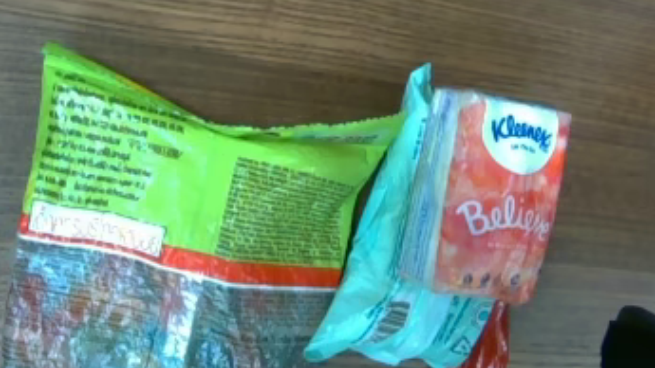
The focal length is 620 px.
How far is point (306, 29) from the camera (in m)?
0.270
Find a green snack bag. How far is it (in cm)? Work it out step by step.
Position in the image: (187, 217)
Edges: (16, 255), (324, 310)
Apparent span = √((324 − 16)² + (310 − 255)²) = 313 px
Actual span ≈ 12.0 cm
Distance from the camera = focal length × actual span / apparent span = 620 × 12.0 / 313 = 23.8 cm
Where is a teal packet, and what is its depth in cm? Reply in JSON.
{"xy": [393, 321], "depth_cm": 24.7}
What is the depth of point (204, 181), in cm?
23.0
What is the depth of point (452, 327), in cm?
25.7
